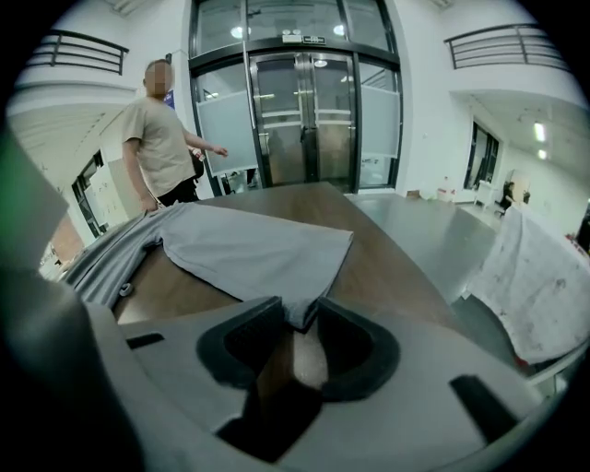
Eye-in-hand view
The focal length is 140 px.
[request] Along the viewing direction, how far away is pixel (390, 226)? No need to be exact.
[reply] 1.5 m
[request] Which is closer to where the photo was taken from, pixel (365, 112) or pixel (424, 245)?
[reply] Pixel (424, 245)
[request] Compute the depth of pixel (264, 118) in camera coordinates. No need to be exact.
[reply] 1.7 m
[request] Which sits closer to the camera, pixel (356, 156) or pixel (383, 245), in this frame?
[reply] Pixel (383, 245)
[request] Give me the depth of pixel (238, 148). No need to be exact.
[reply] 2.0 m
